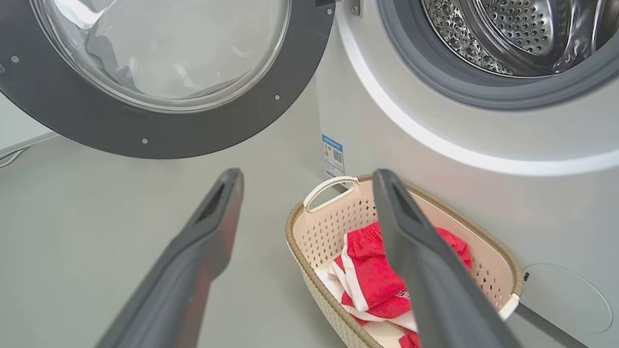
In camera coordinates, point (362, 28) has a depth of 447 millimeters.
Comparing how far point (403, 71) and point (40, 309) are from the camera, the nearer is point (403, 71).
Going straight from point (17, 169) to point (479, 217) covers 1207 millimeters.
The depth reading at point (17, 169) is 931 millimeters.
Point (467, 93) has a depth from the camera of 383 millimeters.
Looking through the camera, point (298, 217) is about 462 millimeters away.
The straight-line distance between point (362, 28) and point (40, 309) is 682 millimeters.
